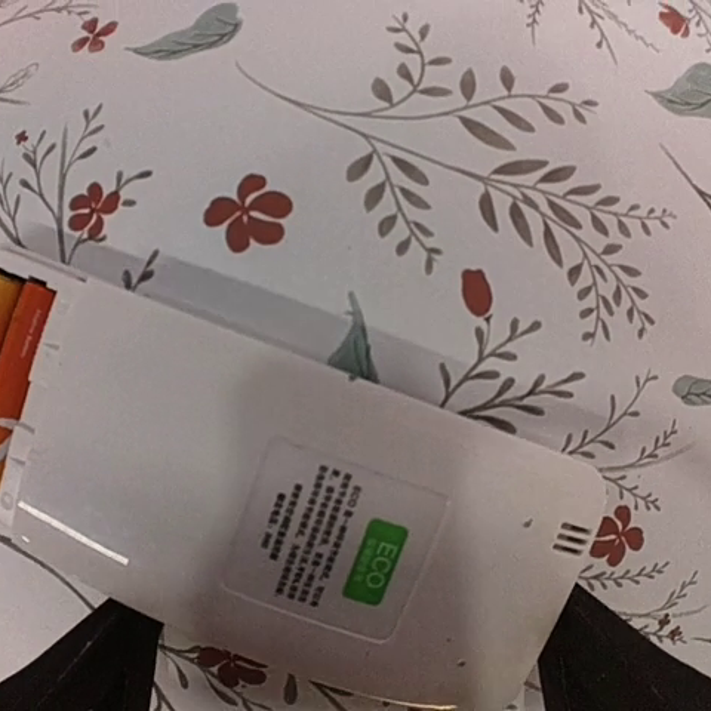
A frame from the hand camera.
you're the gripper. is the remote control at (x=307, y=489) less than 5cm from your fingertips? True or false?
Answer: true
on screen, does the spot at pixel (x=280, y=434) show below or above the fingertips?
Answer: above
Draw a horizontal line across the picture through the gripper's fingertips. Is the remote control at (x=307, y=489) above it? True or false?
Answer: true
